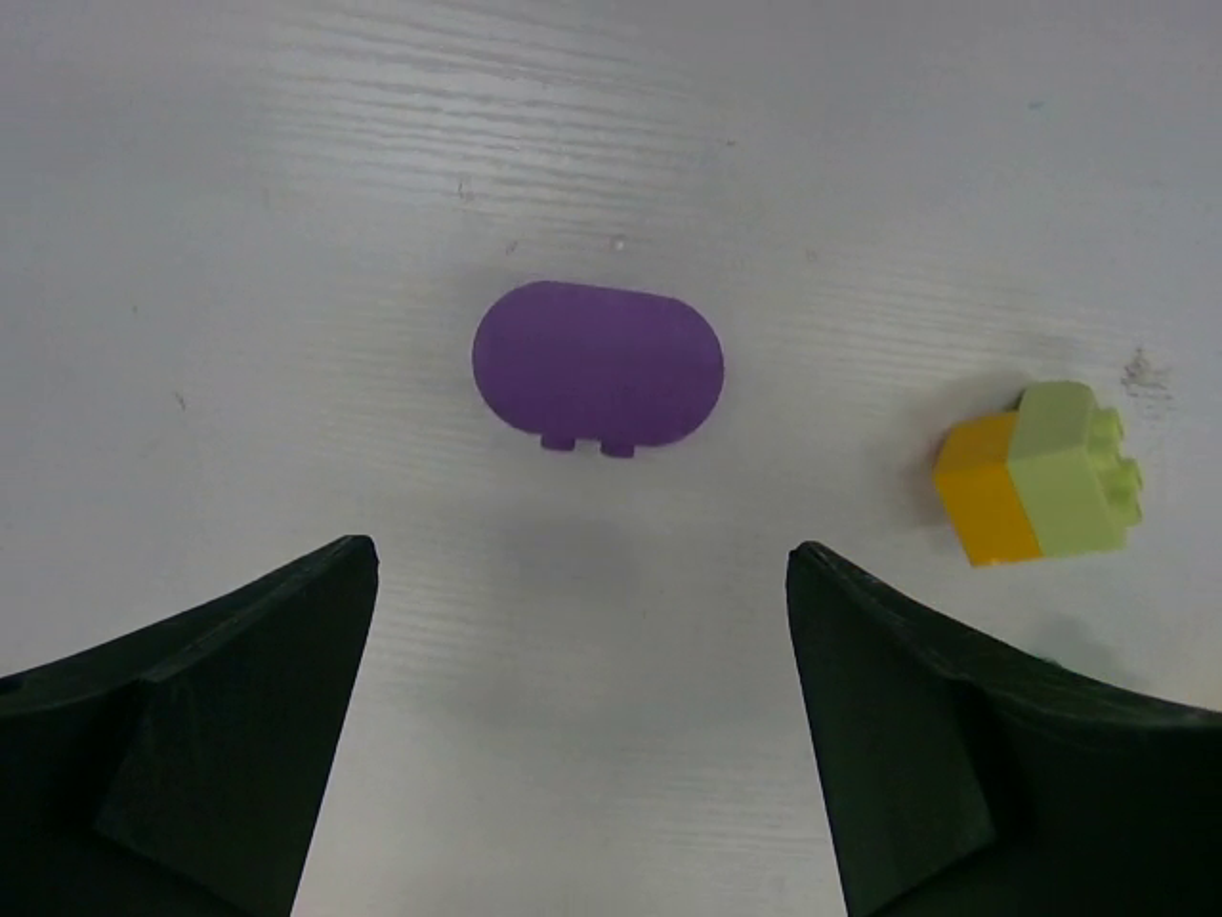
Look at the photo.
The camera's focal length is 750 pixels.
### Would the purple rounded lego near (598, 367) turn out narrow enough for fingers spreading to 0.6 inches?
no

### The purple rounded lego near (598, 367) is where the lime-and-orange lego near (1041, 478) has to end up. Which way does it move, left or right?
left

